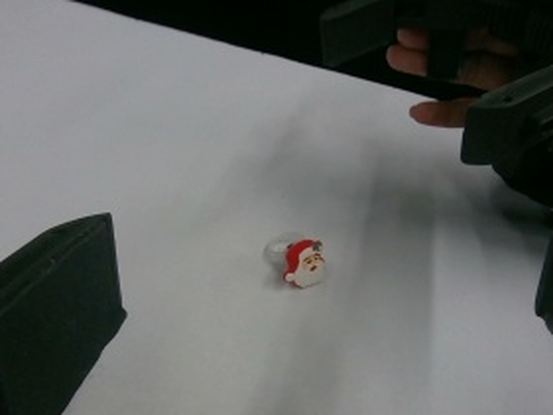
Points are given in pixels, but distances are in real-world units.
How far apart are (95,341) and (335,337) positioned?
0.447 ft

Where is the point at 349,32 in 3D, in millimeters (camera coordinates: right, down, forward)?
(36, -86, 209)

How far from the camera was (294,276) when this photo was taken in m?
0.20

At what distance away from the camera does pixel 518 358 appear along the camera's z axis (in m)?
0.20

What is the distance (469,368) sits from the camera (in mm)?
190

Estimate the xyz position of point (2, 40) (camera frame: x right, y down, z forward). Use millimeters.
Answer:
(-216, -132, 340)

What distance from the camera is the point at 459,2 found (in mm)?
193

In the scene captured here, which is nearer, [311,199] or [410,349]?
[410,349]

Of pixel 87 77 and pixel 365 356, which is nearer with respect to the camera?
pixel 365 356

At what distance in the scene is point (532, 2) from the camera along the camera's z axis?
0.18m

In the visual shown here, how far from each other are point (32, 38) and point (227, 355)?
0.32 meters

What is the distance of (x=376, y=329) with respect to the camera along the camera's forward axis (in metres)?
0.20

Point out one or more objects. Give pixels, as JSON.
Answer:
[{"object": "Santa ring", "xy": [304, 262]}]

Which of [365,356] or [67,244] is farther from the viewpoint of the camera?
[365,356]

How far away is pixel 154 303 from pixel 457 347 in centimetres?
14.1

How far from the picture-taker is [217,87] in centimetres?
34.0

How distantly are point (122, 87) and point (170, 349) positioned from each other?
0.22 metres

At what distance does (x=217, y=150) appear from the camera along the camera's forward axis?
279 millimetres
